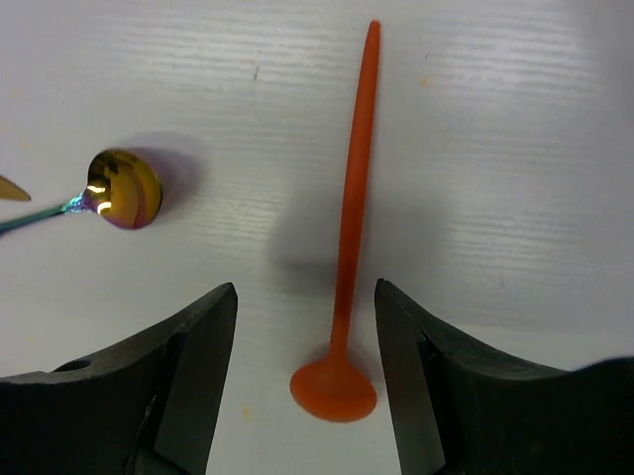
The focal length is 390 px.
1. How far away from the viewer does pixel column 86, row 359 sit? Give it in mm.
Roughly 79 millimeters from the viewpoint.
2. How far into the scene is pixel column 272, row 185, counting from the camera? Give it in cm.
Around 15.9 centimeters.
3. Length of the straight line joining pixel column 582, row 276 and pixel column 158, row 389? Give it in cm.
roughly 15.3 centimeters
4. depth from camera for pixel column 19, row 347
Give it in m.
Somewhere near 0.220 meters.
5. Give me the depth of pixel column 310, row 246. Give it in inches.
Close to 6.5 inches.
